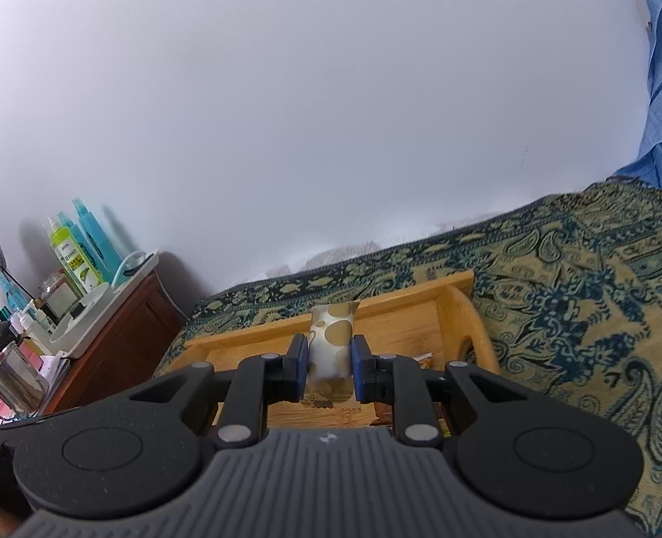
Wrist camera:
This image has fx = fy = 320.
> What's the camera depth reading for the spot at pixel (357, 64) in centimeters?
37.3
> Compute the depth of the spot at pixel (322, 87) in camera coordinates. (Unit: centimeters)
39.8
> Any tray in view? (Y/N)
Y
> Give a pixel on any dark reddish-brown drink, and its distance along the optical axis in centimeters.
Not visible
